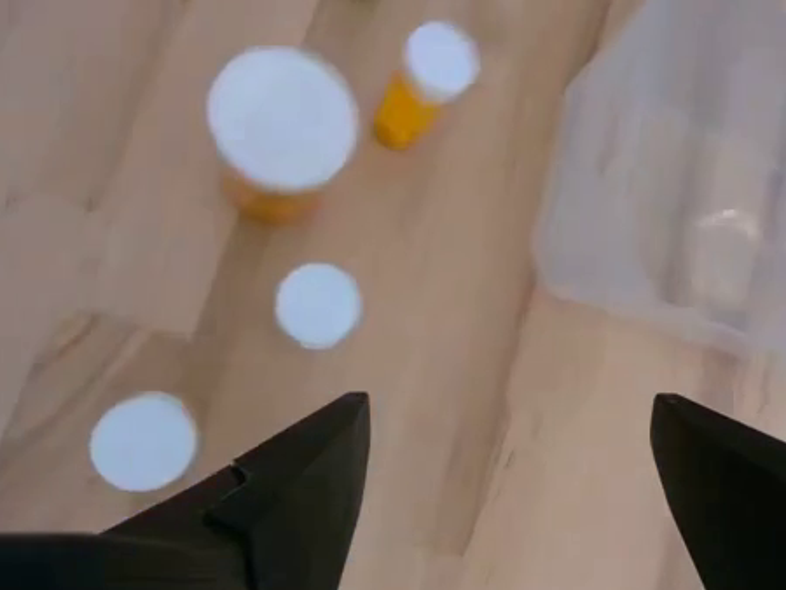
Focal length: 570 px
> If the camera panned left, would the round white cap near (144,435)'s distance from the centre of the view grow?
no
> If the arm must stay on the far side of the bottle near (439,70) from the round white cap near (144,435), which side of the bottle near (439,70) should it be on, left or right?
right
